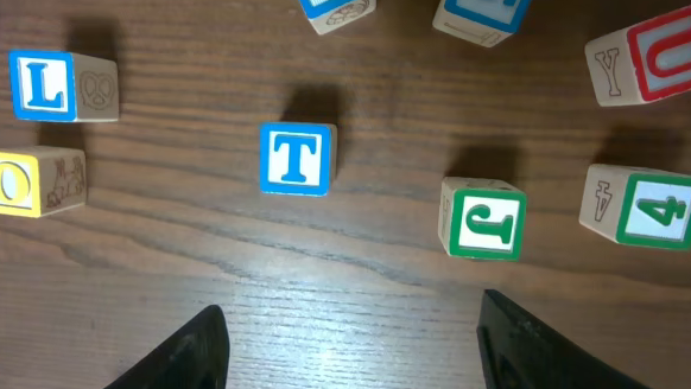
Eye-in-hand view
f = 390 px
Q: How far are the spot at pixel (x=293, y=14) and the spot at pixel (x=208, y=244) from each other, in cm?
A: 12.5 cm
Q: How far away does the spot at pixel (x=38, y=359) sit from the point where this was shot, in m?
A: 0.230 m
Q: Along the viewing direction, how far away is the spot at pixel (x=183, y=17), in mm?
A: 184 mm
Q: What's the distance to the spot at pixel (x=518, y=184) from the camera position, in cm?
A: 18.7 cm
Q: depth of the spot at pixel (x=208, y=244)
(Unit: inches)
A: 8.1 in
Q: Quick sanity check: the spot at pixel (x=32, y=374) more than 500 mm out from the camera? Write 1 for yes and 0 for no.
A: 0
